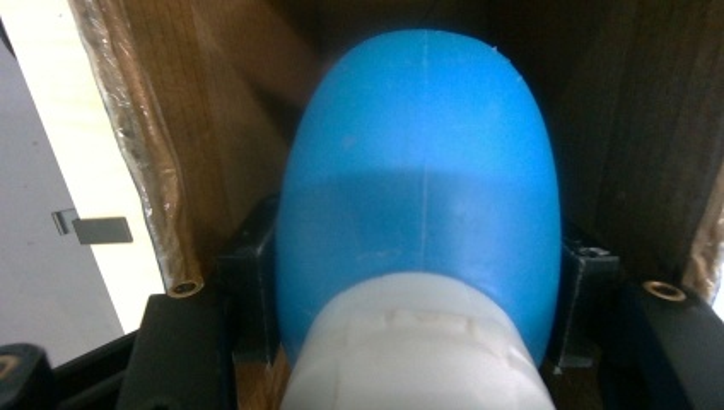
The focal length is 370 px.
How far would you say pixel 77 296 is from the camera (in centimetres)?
117.2

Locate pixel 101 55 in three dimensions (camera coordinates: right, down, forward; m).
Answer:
(-0.040, -0.023, 0.057)

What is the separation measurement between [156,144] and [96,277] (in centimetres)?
135.2

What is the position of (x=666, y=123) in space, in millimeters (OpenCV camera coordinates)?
(62, -17, 75)

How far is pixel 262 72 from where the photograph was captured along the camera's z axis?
0.121 m

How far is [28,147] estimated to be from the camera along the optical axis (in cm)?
100.1

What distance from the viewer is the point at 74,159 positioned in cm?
27.1

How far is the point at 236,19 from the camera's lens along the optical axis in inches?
3.94

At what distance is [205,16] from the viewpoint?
8.3 cm

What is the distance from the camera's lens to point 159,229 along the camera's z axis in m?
0.071

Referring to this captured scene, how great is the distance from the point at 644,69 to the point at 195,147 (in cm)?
9.9

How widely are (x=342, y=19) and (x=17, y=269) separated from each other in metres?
1.459

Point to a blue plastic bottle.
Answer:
(419, 195)

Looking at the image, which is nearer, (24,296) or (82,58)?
(82,58)

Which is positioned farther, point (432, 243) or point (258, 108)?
point (258, 108)

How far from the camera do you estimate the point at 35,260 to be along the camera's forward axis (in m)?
1.133

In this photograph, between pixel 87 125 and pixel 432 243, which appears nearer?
pixel 432 243

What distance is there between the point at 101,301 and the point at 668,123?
145.4 centimetres
